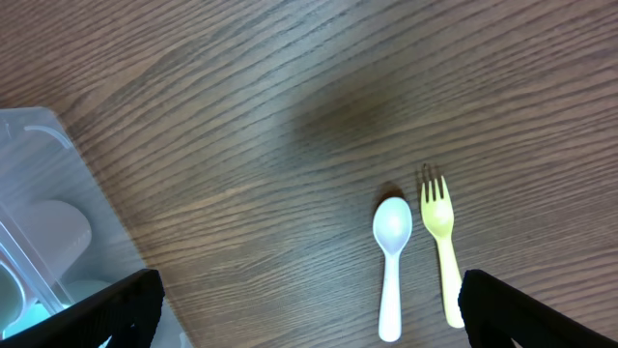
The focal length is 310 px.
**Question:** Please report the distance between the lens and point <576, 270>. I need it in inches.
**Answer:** It's about 11 in away.

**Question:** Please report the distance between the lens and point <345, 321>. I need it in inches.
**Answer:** It's about 12 in away.

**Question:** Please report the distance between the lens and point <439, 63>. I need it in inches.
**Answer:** It's about 9 in away.

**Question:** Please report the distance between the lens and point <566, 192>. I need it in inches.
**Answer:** It's about 10 in away.

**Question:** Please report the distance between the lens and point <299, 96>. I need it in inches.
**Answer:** It's about 10 in away.

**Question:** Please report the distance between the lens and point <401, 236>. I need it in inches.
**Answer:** It's about 10 in away.

